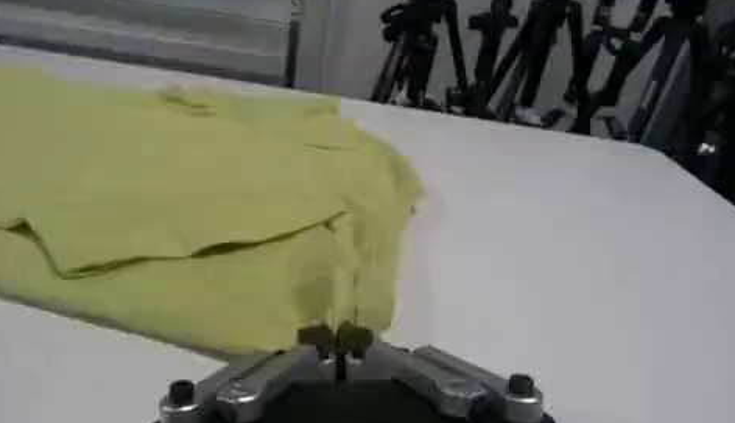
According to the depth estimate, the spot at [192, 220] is 12.1 inches from the camera.
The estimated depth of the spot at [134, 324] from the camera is 9.0 inches.
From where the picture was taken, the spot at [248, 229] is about 12.1 inches away.
